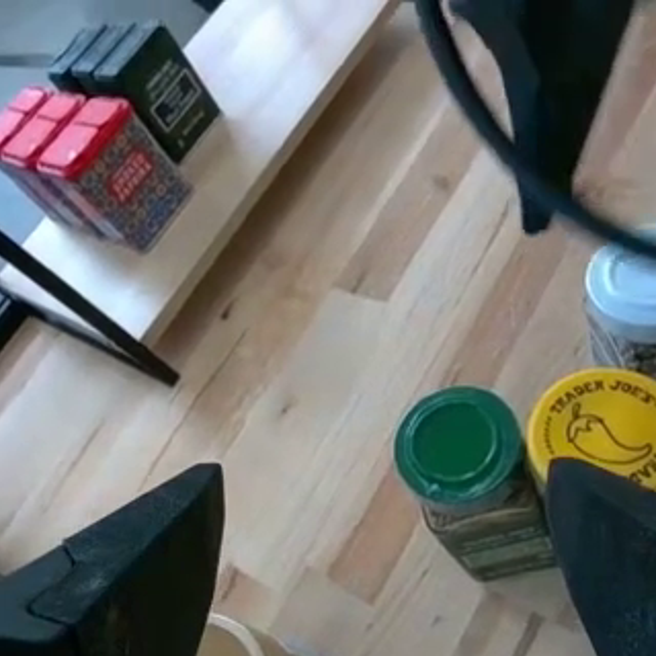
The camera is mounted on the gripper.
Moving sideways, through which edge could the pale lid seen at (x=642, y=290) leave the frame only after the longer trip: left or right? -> Left.
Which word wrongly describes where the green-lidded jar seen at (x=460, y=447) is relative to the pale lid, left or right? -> Right.
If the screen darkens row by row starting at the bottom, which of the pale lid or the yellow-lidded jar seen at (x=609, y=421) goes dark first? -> The yellow-lidded jar.
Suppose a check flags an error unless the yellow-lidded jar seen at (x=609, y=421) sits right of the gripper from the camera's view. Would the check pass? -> Yes.
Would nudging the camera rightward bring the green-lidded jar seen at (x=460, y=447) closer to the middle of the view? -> Yes.
